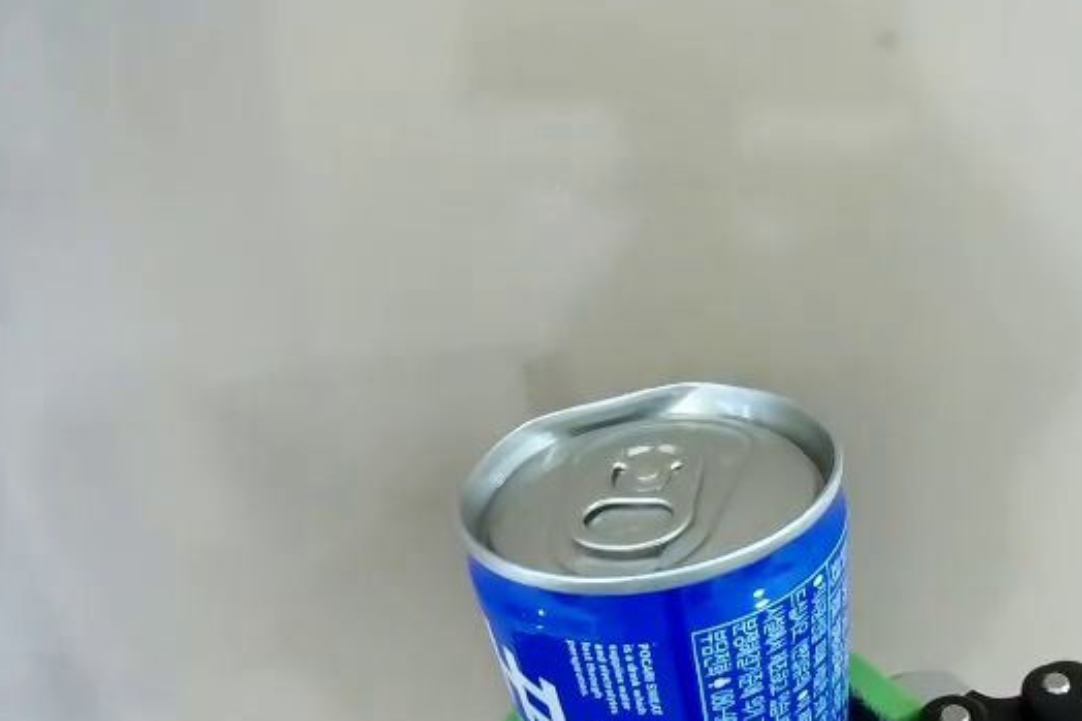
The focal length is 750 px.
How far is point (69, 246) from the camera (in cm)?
12.3
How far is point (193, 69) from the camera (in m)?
0.111
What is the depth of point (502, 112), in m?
0.119
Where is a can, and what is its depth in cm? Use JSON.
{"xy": [659, 534], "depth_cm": 9.1}
